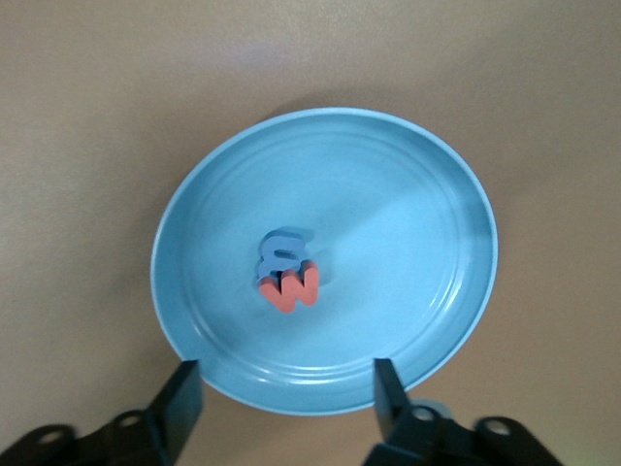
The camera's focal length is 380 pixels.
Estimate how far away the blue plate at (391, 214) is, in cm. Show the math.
Actual size ≈ 19.2 cm
Edges: (152, 261), (496, 261)
Size in the image = 496 − 152 = 344 px
Distance from the camera = focal length × actual size / size in the image = 380 × 19.2 / 344 = 21.2 cm
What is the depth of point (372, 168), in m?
0.210
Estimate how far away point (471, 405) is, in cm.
30.3
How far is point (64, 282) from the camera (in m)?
0.225
